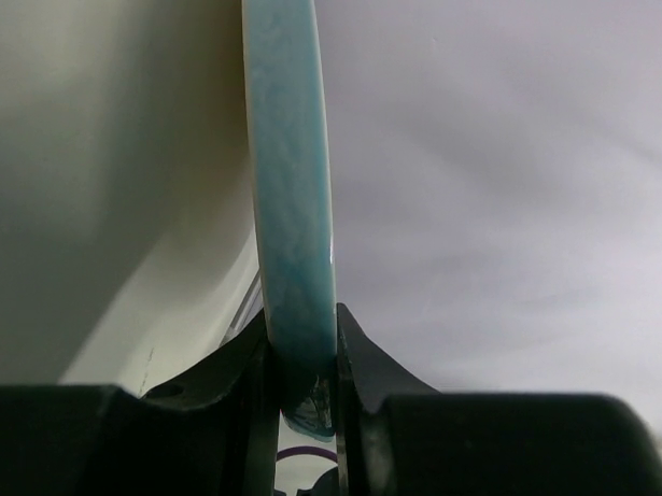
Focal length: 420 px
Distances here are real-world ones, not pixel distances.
1. Tell me the distance between the spot at x=450, y=83 and the spot at x=201, y=46.
About 24 cm.
2. Report the depth value at the spot at x=212, y=316.
Around 26 cm.
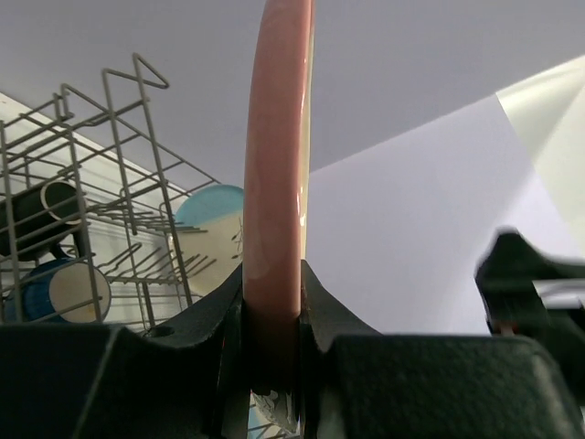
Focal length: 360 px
3. Tell me the distance between the spot at x=254, y=278 and the spot at x=223, y=144.
About 73 cm.
4. Report the depth value at the spot at x=254, y=278.
Around 9 cm.
